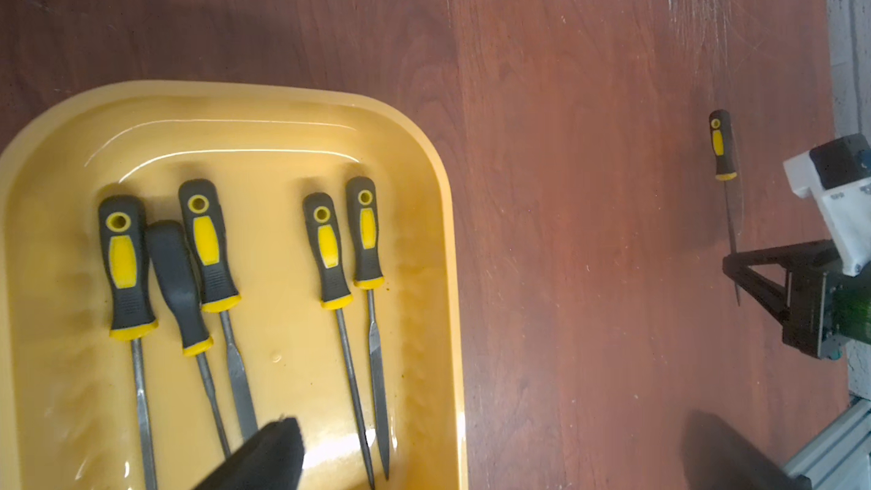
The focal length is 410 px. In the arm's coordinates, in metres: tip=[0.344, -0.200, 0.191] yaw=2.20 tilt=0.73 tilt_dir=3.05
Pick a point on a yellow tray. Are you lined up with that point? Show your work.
Yellow tray: pixel (278, 144)
Going straight down, the gripper lands at: (351, 303)
Gap right in the picture ≈ -0.040 m
Gap up in the picture ≈ 0.085 m
Picture right, in the arm's axes = (cos(yaw), sin(yaw)) = (cos(2.20), sin(2.20)) = (-0.589, 0.808)
Picture up, in the arm's axes = (-sin(yaw), cos(yaw)) = (-0.808, -0.589)
Move = gap right × picture right + gap up × picture up = -0.040 × (-0.589, 0.808) + 0.085 × (-0.808, -0.589) = (-0.045, -0.082) m
Goal = tip + move = (0.344, -0.200) + (-0.045, -0.082) = (0.299, -0.282) m
Length of the move = √((-0.045)² + (-0.082)²) = 0.094 m
Lined up (within 0.02 m)? 0.094 ≥ 0.02, so no
